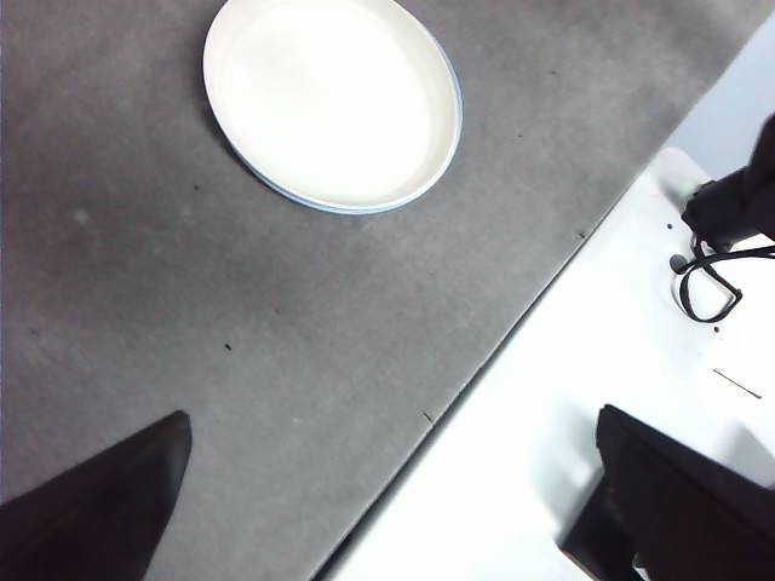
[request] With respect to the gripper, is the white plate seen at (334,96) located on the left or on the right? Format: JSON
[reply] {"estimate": "left"}
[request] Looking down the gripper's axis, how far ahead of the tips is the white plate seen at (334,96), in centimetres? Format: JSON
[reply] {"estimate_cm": 37.9}
